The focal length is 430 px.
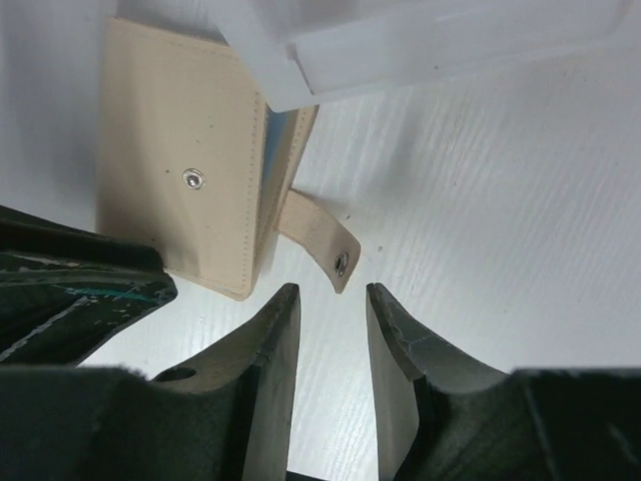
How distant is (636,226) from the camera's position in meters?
0.18

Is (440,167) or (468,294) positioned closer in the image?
(440,167)

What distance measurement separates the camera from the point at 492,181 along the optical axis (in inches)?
7.02

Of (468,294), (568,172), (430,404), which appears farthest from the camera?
(468,294)

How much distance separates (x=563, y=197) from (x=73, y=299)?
0.20 meters

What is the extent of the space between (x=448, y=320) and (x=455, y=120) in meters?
0.10

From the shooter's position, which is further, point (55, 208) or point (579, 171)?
point (55, 208)

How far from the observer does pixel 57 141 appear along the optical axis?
0.20 m

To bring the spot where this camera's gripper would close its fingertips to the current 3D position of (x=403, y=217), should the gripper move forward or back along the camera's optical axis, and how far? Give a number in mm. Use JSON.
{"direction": "forward", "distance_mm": 41}

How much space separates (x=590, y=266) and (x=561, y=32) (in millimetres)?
107

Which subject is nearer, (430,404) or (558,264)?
(430,404)

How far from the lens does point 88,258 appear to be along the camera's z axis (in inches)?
6.54

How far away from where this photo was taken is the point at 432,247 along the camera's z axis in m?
0.19

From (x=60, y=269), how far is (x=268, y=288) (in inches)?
3.57

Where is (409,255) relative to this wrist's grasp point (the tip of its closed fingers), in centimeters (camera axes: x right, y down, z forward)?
(3.7, -1.1, 4.8)

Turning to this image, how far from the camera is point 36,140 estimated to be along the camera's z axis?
199 mm

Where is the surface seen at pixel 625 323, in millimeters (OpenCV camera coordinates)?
(143, 39, 196)

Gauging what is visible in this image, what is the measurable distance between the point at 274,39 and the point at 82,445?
11.3cm

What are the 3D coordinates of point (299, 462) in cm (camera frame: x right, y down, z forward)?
(-1.2, 13.5, 26.2)

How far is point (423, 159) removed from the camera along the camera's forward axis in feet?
0.59

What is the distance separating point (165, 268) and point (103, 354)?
8.3 cm

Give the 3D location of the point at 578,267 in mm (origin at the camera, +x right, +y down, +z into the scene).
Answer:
(116, 12, 188)

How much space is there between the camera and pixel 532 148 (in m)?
0.17

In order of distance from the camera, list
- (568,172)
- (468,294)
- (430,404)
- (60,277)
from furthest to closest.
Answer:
(468,294), (568,172), (60,277), (430,404)

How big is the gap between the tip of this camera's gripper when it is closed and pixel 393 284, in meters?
0.06

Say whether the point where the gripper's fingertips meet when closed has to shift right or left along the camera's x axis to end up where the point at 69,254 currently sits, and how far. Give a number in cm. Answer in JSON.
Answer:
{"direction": "left", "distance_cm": 9.7}

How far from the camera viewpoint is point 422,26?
0.408ft
